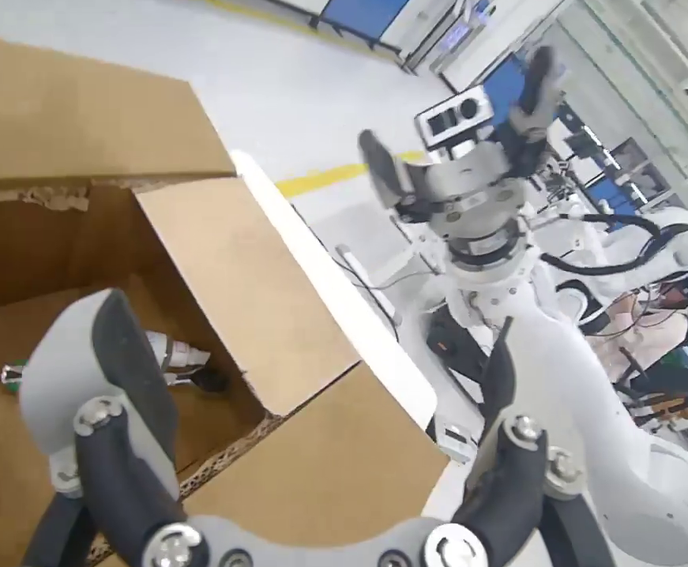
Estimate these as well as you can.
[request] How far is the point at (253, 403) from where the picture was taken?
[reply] approximately 43.3 centimetres
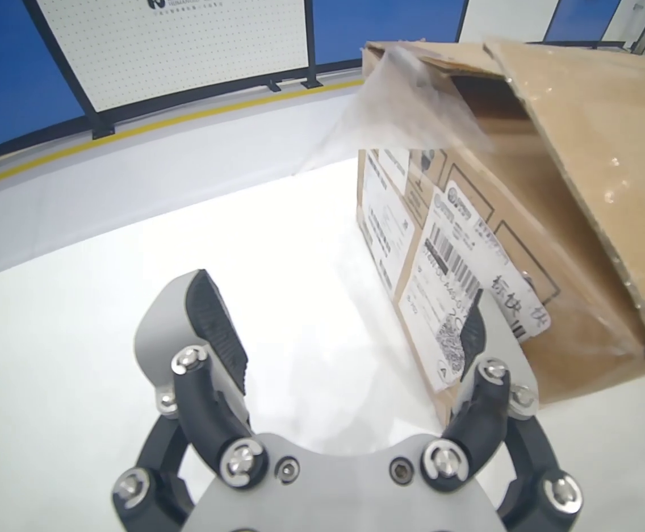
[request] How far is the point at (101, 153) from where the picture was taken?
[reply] approximately 167.0 centimetres
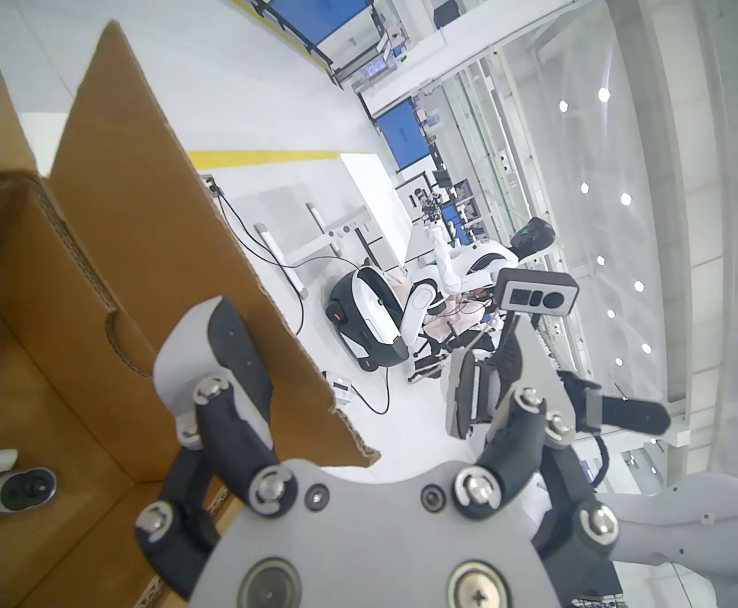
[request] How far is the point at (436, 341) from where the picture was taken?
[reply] approximately 247.0 centimetres
